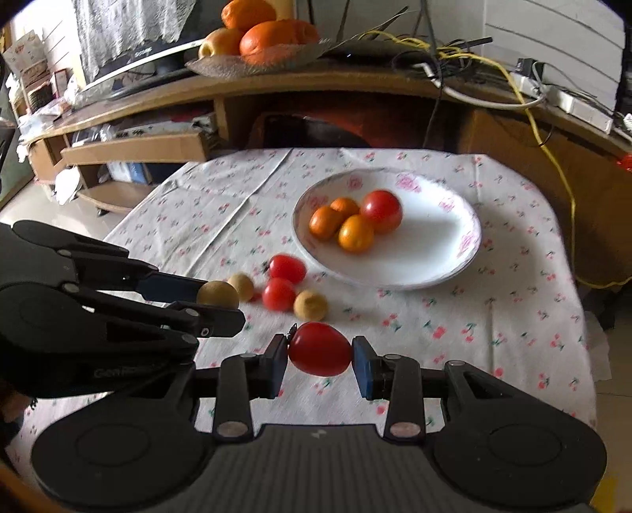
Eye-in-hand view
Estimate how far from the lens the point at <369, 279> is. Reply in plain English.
It's about 9.4 in away.
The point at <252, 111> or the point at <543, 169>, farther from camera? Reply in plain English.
The point at <252, 111> is further.
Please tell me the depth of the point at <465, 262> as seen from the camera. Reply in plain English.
The point at <465, 262> sits about 8.3 in away.
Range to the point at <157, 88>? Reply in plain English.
Its depth is about 19.4 in.
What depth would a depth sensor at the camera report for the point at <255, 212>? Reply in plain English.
Maybe 13.1 in.
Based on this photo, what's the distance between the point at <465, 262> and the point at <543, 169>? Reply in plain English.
Straight line: 10.2 in.
